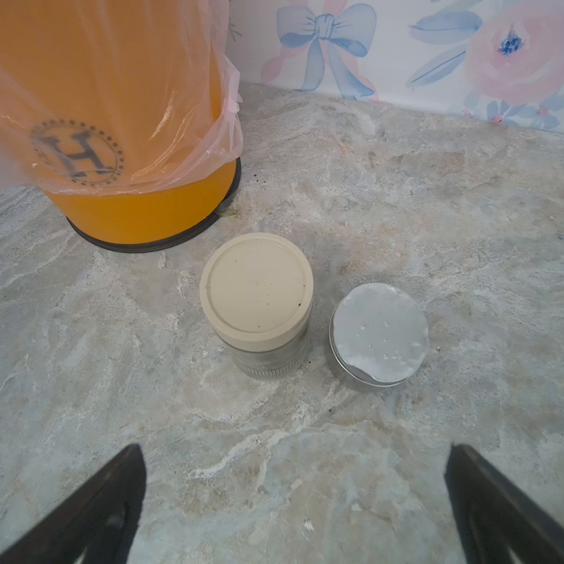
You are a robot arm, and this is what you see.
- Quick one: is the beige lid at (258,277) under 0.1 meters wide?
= Yes.
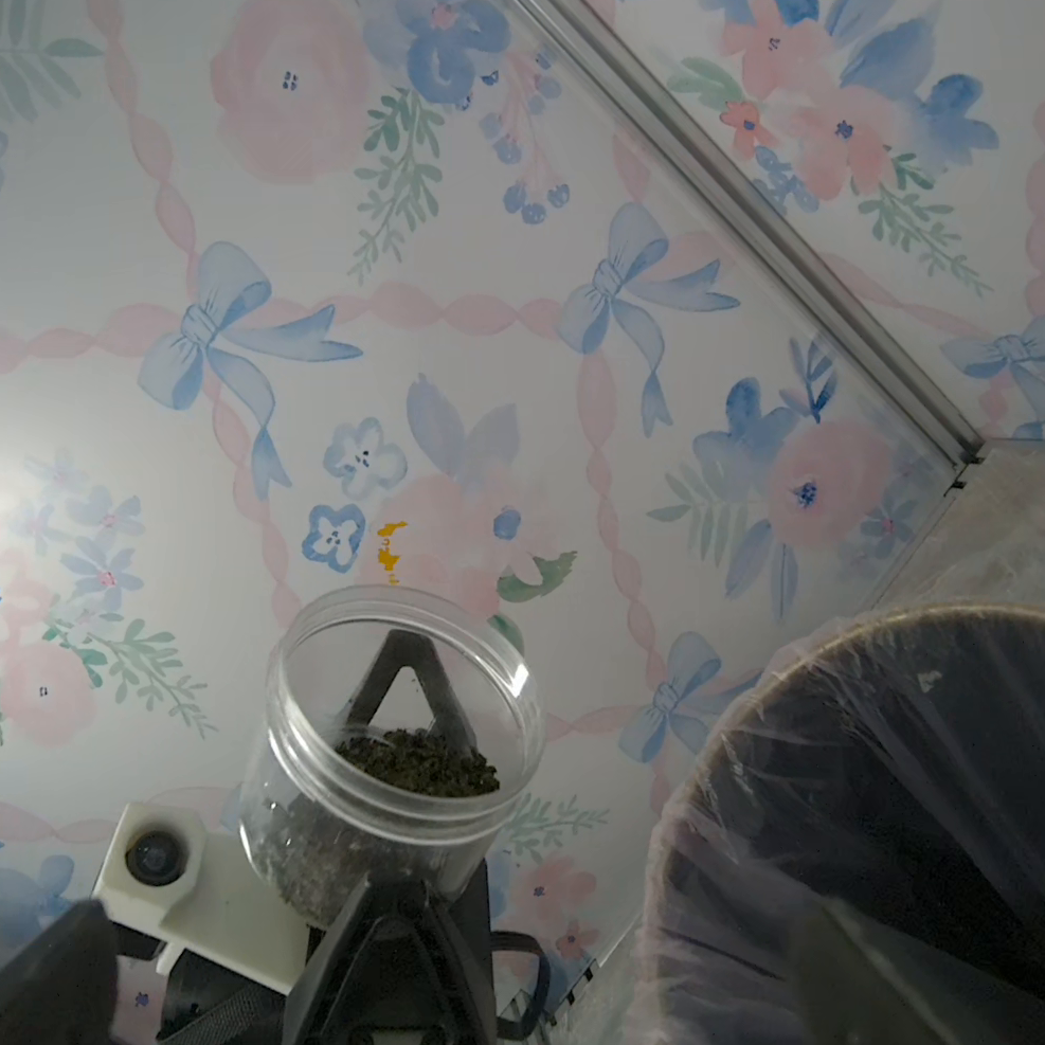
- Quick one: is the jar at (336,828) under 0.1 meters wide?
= Yes.
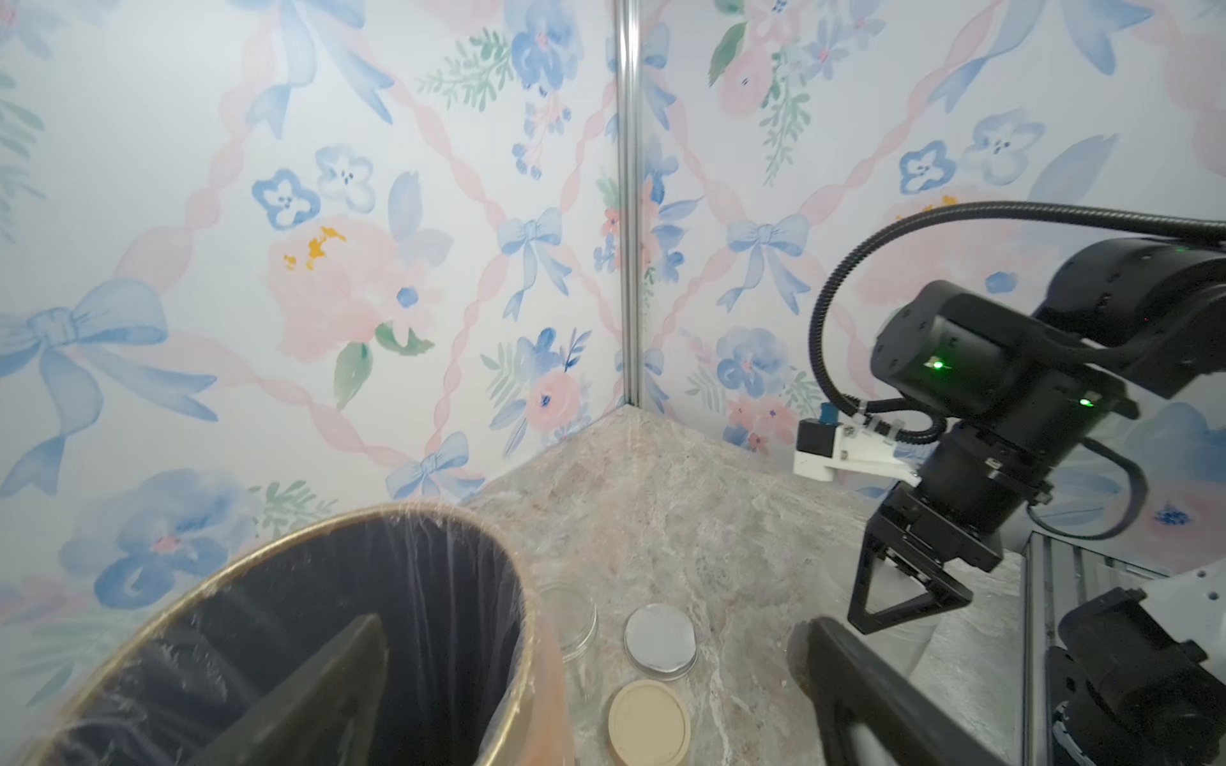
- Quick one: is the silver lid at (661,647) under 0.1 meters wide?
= Yes.
